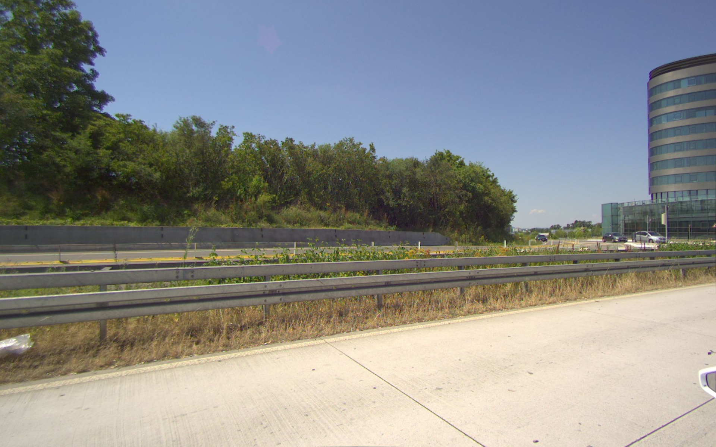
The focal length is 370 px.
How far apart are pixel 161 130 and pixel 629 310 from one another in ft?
77.2

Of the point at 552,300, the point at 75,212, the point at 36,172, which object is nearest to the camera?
the point at 552,300

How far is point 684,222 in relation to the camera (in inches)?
2688

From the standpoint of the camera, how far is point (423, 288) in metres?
7.18

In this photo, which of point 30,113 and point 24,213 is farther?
point 30,113

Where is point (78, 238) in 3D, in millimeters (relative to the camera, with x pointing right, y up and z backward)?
(-12446, -537, -16211)

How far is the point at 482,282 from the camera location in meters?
7.76

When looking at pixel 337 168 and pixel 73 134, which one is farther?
pixel 337 168

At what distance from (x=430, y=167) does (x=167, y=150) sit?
2130cm

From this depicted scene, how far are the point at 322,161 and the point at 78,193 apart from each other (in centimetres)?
1498

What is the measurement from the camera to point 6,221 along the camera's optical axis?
49.3 ft

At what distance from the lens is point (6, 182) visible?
55.8 ft

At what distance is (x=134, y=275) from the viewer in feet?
14.9

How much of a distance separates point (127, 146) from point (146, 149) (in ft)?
3.52

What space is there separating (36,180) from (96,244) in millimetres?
4808

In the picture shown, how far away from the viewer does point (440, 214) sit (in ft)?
114

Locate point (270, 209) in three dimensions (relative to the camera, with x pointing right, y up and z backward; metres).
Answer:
(-5.52, 0.99, -22.37)

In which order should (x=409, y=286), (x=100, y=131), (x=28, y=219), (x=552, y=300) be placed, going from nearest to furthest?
(x=409, y=286) → (x=552, y=300) → (x=28, y=219) → (x=100, y=131)

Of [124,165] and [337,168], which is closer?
[124,165]

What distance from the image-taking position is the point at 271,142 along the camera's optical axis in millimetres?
25515

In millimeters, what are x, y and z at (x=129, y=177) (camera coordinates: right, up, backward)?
(-13142, 2653, -20888)

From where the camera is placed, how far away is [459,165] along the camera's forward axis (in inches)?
1550

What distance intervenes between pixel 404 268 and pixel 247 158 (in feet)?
63.9
